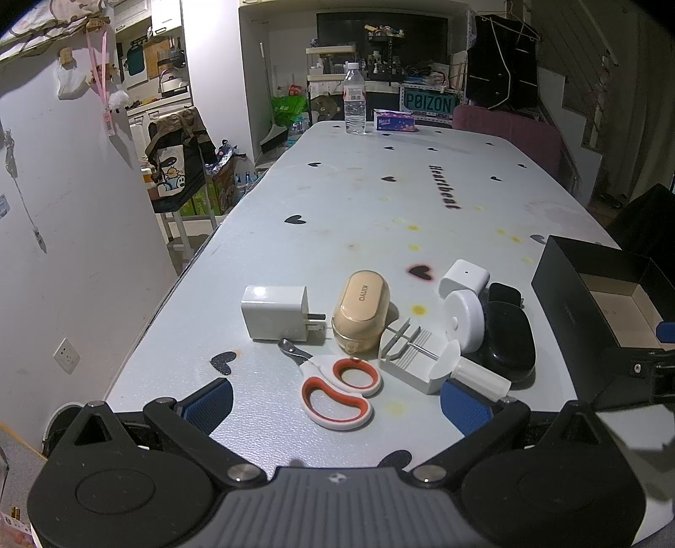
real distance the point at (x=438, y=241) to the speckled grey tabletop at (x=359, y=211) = 13 centimetres
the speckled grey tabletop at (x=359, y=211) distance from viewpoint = 45 centimetres
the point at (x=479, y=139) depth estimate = 86 centimetres
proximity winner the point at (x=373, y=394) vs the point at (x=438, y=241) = the point at (x=373, y=394)
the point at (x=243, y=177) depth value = 212 centimetres
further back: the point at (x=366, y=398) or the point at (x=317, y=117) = the point at (x=317, y=117)
